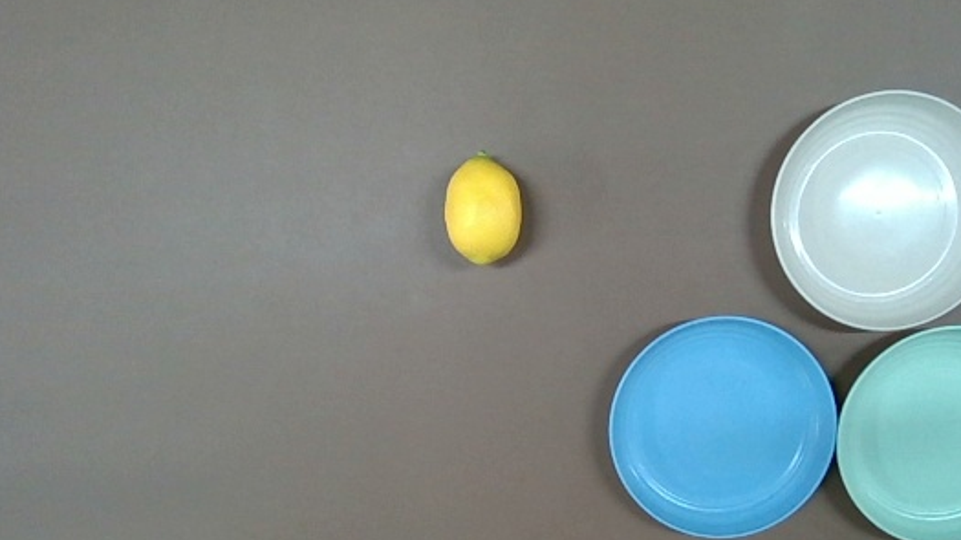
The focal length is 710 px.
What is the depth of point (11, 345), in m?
0.652
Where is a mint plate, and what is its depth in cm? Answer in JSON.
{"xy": [952, 436], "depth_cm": 63.0}
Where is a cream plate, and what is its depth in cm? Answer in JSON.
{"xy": [890, 209], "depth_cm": 60.5}
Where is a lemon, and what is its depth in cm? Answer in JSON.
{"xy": [485, 213], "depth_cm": 56.5}
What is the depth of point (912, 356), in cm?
61.7
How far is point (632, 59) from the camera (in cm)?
60.4
